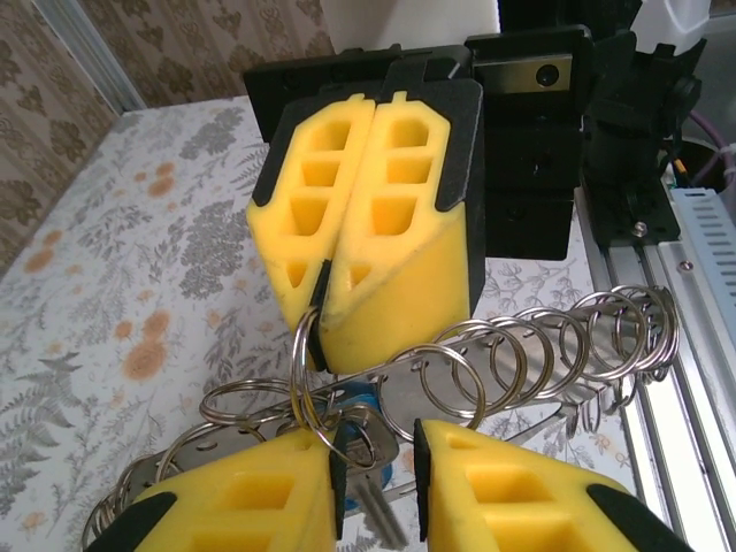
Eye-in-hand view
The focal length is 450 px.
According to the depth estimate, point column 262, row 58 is 742 millimetres from the camera.
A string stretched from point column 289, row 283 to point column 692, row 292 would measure 407 millimetres.
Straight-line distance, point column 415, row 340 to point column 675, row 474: 309 millimetres.
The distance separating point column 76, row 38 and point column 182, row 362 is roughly 627 millimetres.
